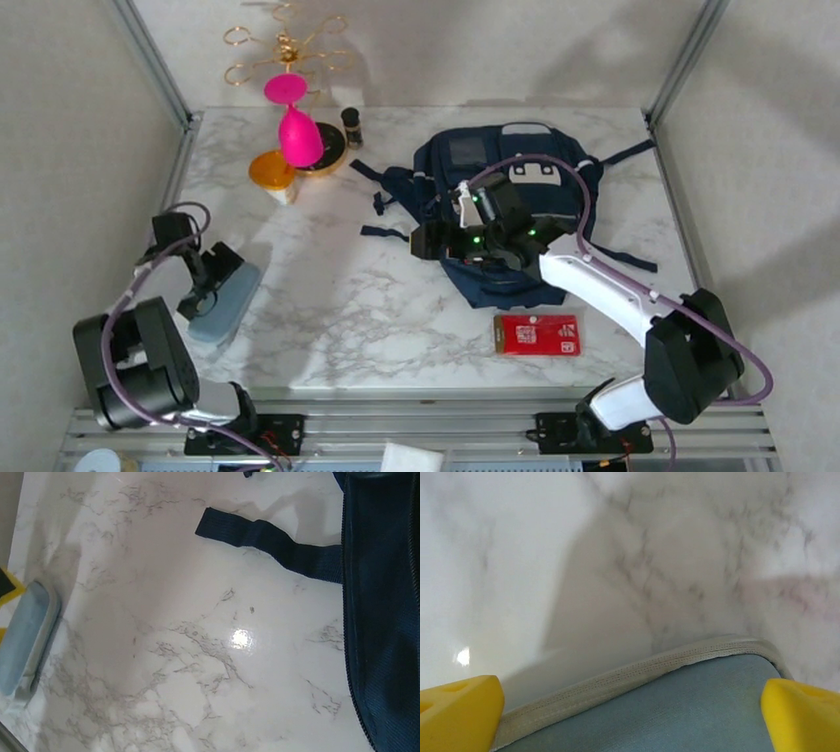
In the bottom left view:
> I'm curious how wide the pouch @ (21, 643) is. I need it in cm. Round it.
6 centimeters
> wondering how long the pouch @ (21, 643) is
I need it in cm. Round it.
17 centimeters
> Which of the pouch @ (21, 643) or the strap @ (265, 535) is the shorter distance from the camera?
The strap
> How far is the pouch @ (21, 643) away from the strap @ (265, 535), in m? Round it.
0.35 meters
